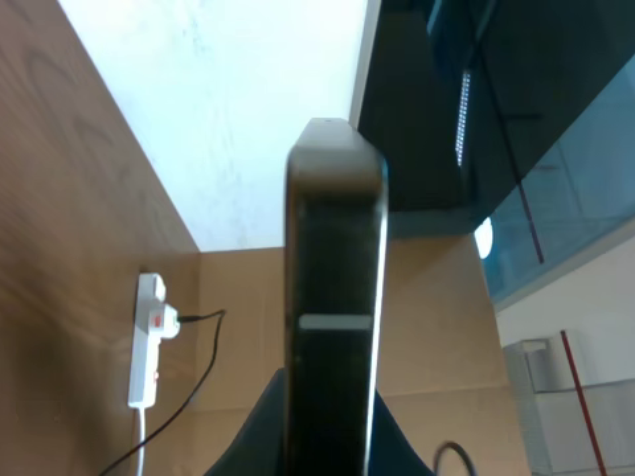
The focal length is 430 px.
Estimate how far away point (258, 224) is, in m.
1.052
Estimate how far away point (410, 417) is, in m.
1.025
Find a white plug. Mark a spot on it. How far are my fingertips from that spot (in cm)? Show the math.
Where the fingertips would meet: pixel (319, 390), depth ≈ 9.5 cm
White plug: pixel (156, 316), depth ≈ 65.9 cm
Ahead = object depth - fingertip depth = 65.9 - 9.5 = 56.4 cm
Right of the fingertips ≈ -25.5 cm
Down from the fingertips ≈ 8.7 cm
Straight-line distance = √(ahead² + right² + down²) = √(56.4² + (-25.5)² + 8.7²) = 62.5 cm
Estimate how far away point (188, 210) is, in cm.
96.3
